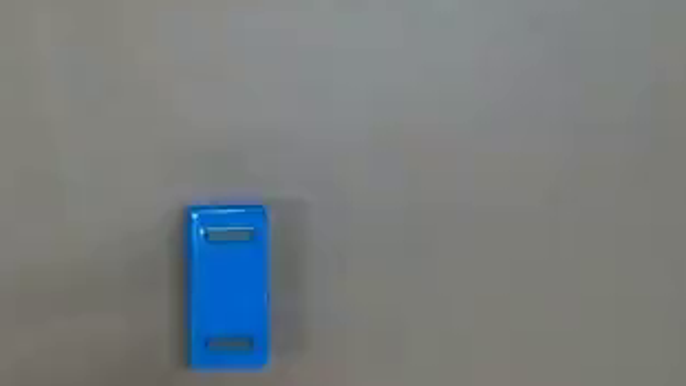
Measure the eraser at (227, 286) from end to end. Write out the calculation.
Physical size: about 10.8 cm
Edges: (227, 206), (227, 369)
Apparent size = 369 - 206 = 163 px
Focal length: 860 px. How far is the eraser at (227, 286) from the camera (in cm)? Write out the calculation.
Depth = focal length * physical size / apparent size = 860 * 10.8 / 163 = 57.0 cm
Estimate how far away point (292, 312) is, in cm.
59.4
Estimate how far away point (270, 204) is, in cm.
58.6
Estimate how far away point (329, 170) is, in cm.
58.3
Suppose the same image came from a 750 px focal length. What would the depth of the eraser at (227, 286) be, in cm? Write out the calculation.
Depth = focal length * physical size / apparent size = 750 * 10.8 / 163 = 49.7 cm
